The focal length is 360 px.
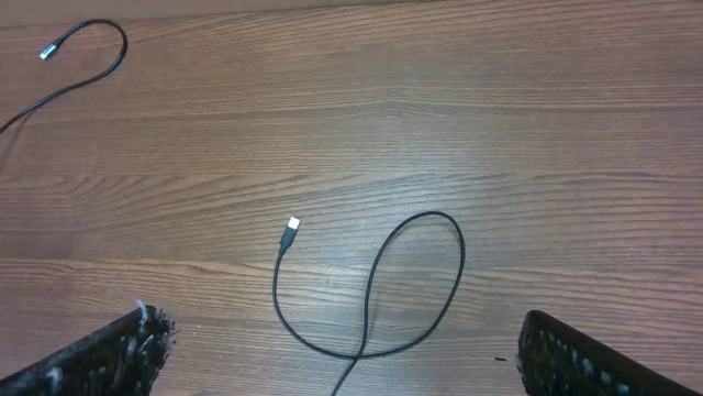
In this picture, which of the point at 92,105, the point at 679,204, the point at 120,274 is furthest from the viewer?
the point at 92,105

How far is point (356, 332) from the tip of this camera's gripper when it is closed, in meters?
0.374

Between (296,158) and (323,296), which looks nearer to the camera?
(323,296)

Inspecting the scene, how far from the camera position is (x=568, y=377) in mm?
76

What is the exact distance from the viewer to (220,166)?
0.502 m

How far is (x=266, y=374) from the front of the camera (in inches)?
17.61

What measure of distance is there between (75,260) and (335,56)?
0.472 m

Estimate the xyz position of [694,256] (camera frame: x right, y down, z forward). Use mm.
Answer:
(404, 70, 413)

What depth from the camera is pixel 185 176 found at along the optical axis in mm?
506

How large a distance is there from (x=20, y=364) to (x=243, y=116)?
459mm

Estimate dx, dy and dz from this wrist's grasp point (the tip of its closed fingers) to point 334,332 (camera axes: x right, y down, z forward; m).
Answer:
(-0.017, 0.136, 0.351)

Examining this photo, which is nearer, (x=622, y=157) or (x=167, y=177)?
(x=622, y=157)

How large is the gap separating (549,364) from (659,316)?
0.461 metres

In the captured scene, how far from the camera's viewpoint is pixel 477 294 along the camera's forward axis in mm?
434

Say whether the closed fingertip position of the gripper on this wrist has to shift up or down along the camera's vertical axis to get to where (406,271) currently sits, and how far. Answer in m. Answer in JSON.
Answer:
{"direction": "down", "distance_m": 0.059}

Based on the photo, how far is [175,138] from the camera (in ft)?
1.700

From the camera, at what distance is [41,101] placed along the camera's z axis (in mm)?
555

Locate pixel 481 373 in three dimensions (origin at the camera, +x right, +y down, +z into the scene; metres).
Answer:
(0.158, 0.209, 0.419)

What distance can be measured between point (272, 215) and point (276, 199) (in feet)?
0.070

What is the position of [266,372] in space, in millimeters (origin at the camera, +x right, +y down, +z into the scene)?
(-104, 222, 448)

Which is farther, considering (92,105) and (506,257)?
(92,105)

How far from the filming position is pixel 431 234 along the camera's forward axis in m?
0.453

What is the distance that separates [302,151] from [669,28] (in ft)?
1.661

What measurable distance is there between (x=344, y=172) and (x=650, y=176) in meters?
0.379

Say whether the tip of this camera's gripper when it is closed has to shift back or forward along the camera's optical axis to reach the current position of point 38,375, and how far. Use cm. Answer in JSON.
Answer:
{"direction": "back", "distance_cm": 3.5}

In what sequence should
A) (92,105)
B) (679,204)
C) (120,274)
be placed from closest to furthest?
(679,204), (120,274), (92,105)

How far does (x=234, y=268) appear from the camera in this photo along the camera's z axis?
475mm
